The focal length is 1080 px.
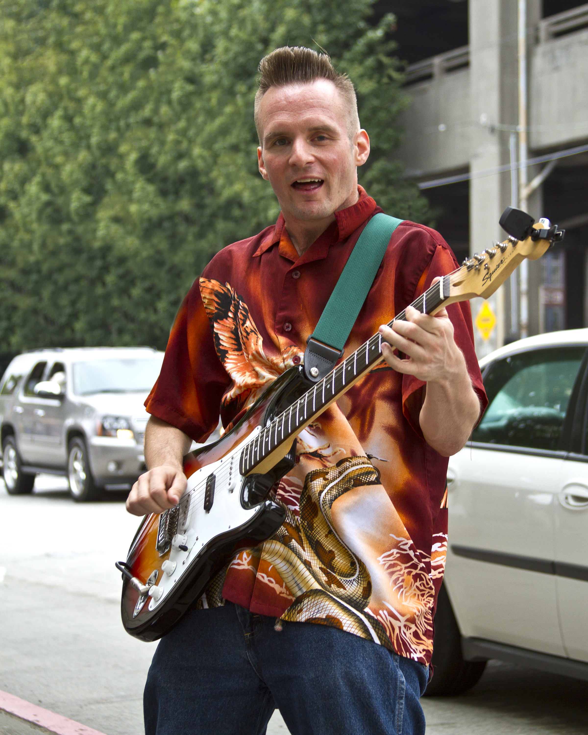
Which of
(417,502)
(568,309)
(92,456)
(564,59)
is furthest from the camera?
(568,309)

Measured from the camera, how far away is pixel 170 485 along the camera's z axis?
7.52 feet

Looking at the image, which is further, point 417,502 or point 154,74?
point 154,74

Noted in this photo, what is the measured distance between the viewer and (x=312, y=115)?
7.07 ft

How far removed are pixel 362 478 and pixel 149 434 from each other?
67cm

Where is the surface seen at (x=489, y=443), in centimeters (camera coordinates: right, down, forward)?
(87, 34, 479)

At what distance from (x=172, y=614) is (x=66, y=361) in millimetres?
12537

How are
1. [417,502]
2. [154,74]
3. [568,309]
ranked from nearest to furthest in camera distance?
[417,502] → [154,74] → [568,309]

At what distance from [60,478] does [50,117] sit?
19.1 m

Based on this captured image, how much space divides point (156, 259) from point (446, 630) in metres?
23.9

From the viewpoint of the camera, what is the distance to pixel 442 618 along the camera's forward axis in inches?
187

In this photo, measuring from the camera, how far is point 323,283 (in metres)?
2.18

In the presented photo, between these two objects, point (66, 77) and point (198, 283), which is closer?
point (198, 283)

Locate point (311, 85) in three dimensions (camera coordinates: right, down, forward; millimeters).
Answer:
(35, -569, 2174)

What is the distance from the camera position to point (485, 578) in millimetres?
4520

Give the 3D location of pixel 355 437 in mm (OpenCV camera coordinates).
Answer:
(117, 132, 2029)

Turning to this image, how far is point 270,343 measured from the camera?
2227 mm

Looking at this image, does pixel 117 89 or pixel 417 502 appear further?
pixel 117 89

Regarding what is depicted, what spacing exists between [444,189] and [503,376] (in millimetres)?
22128

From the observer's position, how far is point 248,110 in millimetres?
23828

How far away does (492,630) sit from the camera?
4.52 metres

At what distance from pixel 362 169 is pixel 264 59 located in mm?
19667

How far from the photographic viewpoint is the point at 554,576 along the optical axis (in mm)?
4184
